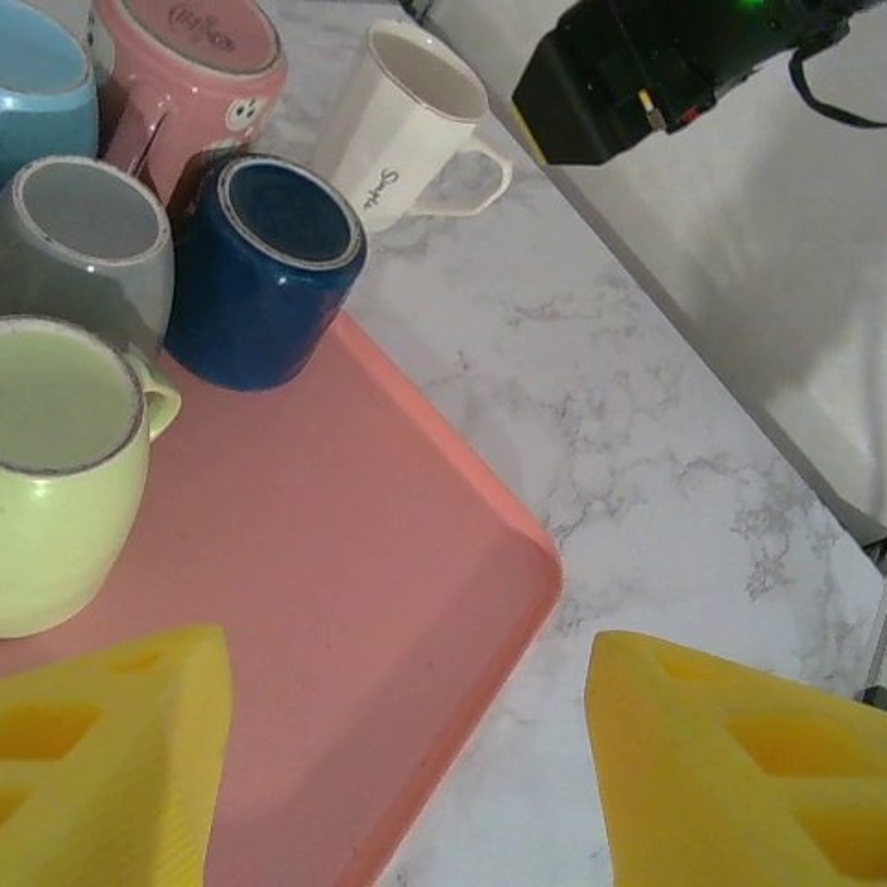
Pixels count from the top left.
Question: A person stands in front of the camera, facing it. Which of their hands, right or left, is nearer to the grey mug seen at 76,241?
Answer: right

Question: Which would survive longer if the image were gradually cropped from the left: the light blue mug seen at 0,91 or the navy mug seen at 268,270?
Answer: the navy mug

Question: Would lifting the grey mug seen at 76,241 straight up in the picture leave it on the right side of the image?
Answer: no

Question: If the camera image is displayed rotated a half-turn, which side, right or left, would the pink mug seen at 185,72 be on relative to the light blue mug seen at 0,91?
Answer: left

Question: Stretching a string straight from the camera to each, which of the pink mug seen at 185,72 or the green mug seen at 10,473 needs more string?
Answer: the pink mug

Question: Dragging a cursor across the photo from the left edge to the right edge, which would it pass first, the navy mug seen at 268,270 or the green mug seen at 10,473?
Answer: the green mug

